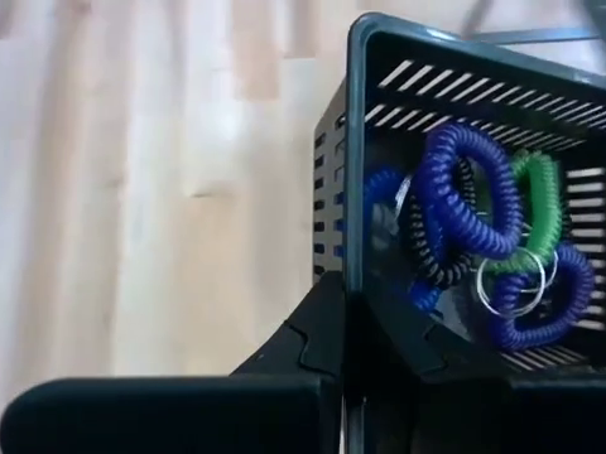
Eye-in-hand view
* **the spot at <25, 324> rearward offset from the spot at <571, 86>:** 6.0 inches
* **measured depth of the spot at <273, 155>:** 13.7 inches
* **which nearer the spot at <243, 355> or the spot at <563, 163>:** The spot at <563, 163>
* **straight-line distance the spot at <231, 153> to the spot at <571, 86>:** 10.3 inches
* **distance from camera to the spot at <231, 153>:** 13.7 inches
